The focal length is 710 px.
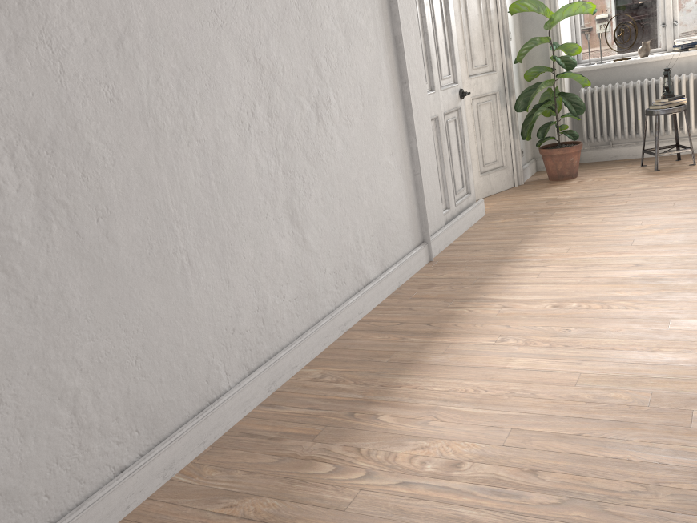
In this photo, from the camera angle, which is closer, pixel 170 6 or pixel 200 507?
pixel 200 507

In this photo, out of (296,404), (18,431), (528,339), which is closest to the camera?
(18,431)

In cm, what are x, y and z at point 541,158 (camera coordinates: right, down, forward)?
(195, -104, 723)

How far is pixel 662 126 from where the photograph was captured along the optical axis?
6.72 metres

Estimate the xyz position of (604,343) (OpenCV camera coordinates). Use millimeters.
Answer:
(1120, 358, 3115)

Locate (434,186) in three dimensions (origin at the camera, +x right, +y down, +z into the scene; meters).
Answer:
(0.60, -0.52, 4.97)

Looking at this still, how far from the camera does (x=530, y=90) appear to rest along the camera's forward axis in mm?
6454

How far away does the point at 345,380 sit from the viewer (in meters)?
3.19

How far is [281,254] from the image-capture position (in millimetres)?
3319

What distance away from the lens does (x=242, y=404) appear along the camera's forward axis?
2.99 meters

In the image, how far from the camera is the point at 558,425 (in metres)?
2.52

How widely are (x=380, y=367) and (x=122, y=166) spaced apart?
57.9 inches

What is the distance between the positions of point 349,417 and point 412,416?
0.26m

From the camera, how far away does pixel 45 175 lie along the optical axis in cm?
220

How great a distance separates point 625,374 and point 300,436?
130 centimetres

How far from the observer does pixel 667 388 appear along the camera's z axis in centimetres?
265

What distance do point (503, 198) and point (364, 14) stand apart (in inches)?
107

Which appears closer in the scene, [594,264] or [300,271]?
[300,271]

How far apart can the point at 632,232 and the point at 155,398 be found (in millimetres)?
3362

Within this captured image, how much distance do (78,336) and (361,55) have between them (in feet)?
8.02

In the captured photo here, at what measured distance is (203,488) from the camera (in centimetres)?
250

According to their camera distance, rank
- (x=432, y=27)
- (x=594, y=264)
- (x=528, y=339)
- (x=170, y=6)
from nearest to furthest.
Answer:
(x=170, y=6), (x=528, y=339), (x=594, y=264), (x=432, y=27)

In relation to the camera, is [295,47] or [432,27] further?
[432,27]
